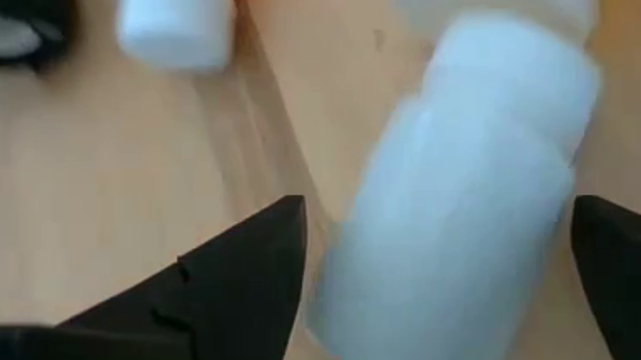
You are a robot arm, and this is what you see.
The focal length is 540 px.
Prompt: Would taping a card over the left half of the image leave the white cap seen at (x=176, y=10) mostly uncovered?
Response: no

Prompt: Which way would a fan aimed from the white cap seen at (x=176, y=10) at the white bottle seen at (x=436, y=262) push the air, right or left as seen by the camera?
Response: right

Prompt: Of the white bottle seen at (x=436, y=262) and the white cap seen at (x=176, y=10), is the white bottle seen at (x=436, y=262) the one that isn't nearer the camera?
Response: no

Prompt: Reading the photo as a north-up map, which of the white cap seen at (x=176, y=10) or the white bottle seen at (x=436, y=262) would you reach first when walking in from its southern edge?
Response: the white bottle

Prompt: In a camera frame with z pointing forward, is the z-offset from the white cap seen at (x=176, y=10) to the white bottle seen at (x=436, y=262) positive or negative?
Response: negative

